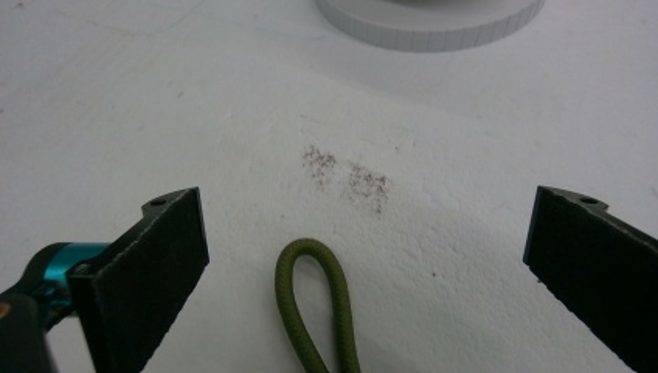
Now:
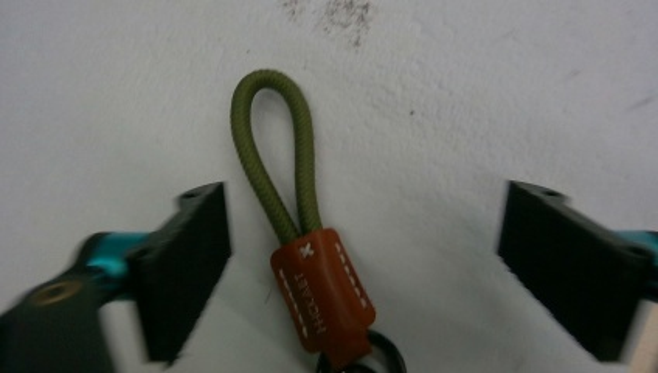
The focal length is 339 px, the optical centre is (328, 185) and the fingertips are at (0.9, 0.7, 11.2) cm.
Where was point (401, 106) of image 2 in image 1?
[423, 268]
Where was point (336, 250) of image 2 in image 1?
out of view
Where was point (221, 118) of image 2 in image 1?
[260, 281]
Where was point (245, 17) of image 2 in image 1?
[278, 186]
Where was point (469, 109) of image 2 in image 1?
[482, 271]
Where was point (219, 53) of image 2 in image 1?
[255, 217]
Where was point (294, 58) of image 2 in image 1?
[324, 223]
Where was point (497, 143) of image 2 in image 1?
[512, 303]
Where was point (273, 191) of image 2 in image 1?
[312, 345]
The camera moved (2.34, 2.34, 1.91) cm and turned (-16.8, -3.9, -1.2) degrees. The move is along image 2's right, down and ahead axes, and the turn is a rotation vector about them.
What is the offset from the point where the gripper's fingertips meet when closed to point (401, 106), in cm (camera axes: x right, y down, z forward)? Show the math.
In image 1: (423, 268)
Lens distortion: small
Corrected for the turn = (423, 268) rotated by (16.8, 3.9, 1.2) degrees = (445, 170)
Disparity in y = 170 - 106 = 64 px
Pixels from centre = 170 - 185 = -15 px
Depth = (focal length · move down - pixels from centre · move ahead) / disparity = (339 · 2.34 - (-15) · 1.91) / 64 = (793.26 - (-28.65)) / 64 = 821.91 / 64 = 12.8 cm
Right of the camera = (x - centre x) · depth / focal length = (401 - 328) · 12.8 / 339 = 2.8 cm
Down from the camera = (y - centre y) · depth / focal length = (106 - 185) · 12.8 / 339 = -3.0 cm
From the fingertips = (right, down, depth) - fingertips = (2.8, -3.0, 12.8) - (0.9, 0.7, 11.2) = (1.9, -3.7, 1.6) cm
Would the fingertips close on that exact spot? no
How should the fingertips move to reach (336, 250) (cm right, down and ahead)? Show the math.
In image 1: out of view, so can't triangulate
Depth by eye ≈ 10.9 cm
Right of the camera = (x - centre x) · depth / focal length = (336 - 328) · 10.9 / 339 = 0.3 cm
Down from the camera = (y - centre y) · depth / focal length = (250 - 185) · 10.9 / 339 = 2.1 cm
From the fingertips = (right, down, depth) - fingertips = (0.3, 2.1, 10.9) - (0.9, 0.7, 11.2) = (-0.6, 1.4, -0.3) cm
Would the fingertips close on that exact spot? maybe
